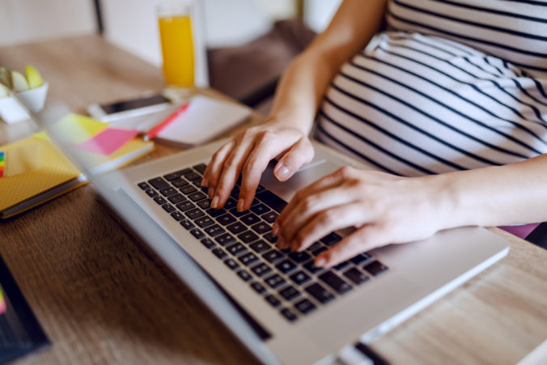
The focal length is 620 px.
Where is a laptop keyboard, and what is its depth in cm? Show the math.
Location: (259, 246)
Edge pixels: (140, 183), (346, 292)
Apparent span = √((346 − 140)² + (292 − 183)²) = 233 px
Real span ≈ 23.8 cm
Distance from the camera = focal length × real span / apparent span = 620 × 23.8 / 233 = 63.3 cm
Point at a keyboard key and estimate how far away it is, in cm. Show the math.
Location: (335, 282)
Edge pixels: (321, 273), (349, 290)
Apparent span = √((349 − 321)² + (290 − 273)²) = 33 px
Real span ≈ 3.1 cm
Distance from the camera = focal length × real span / apparent span = 620 × 3.1 / 33 = 58.2 cm
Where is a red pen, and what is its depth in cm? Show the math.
Location: (165, 122)
Edge pixels: (144, 139), (188, 103)
Apparent span = √((188 − 144)² + (139 − 103)²) = 57 px
Real span ≈ 8.3 cm
Distance from the camera = focal length × real span / apparent span = 620 × 8.3 / 57 = 90.3 cm
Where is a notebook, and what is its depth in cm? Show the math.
Location: (203, 122)
Edge pixels: (156, 139), (248, 108)
Apparent span = √((248 − 156)² + (139 − 108)²) = 97 px
Real span ≈ 14.5 cm
Distance from the camera = focal length × real span / apparent span = 620 × 14.5 / 97 = 92.7 cm
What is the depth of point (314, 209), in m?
0.628
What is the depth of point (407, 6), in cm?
91.4
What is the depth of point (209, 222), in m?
0.681
